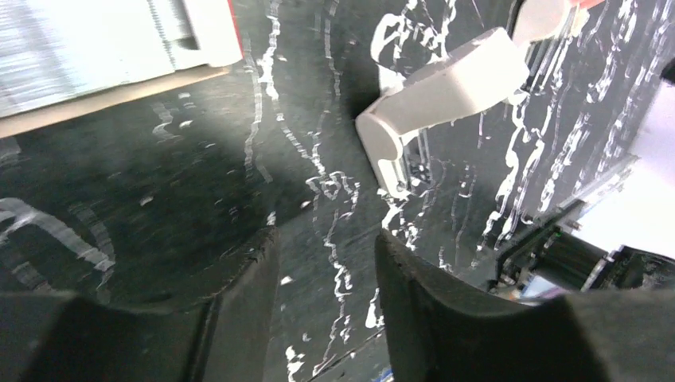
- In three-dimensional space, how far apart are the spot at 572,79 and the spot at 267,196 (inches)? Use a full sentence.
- The distance from the spot at 572,79 to the spot at 267,196 is 11.3 inches.
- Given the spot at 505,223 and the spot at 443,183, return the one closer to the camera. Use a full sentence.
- Depth-wise, of the spot at 505,223 and the spot at 443,183, the nearer is the spot at 443,183.
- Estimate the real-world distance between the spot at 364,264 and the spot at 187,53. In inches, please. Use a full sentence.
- The spot at 364,264 and the spot at 187,53 are 6.1 inches apart.
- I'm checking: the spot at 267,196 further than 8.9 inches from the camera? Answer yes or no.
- No.
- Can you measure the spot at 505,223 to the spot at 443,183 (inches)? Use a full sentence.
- A string stretched from the spot at 505,223 to the spot at 443,183 would measure 5.6 inches.
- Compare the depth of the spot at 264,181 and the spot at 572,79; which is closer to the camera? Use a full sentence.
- Between the spot at 264,181 and the spot at 572,79, the one that comes first in depth is the spot at 264,181.
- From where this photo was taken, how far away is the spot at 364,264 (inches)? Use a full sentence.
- The depth of the spot at 364,264 is 8.3 inches.
